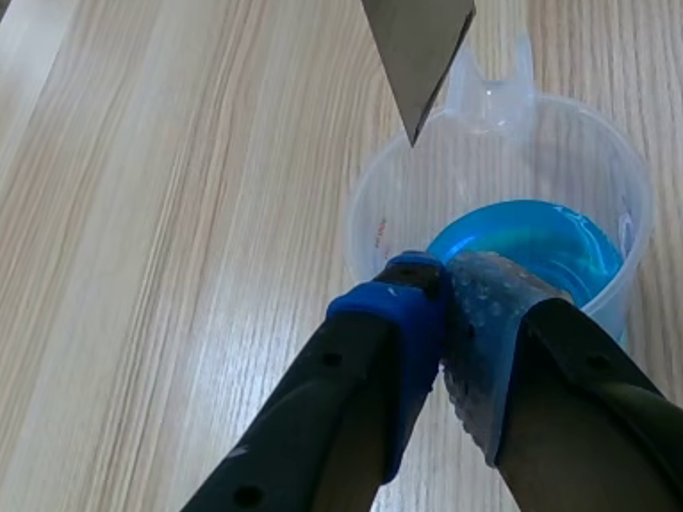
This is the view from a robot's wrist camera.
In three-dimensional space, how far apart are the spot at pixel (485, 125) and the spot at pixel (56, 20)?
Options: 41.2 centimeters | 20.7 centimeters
41.2 centimeters
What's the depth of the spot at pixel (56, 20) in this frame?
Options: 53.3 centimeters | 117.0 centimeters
53.3 centimeters
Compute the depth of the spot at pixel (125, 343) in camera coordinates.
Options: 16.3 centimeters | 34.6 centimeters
34.6 centimeters
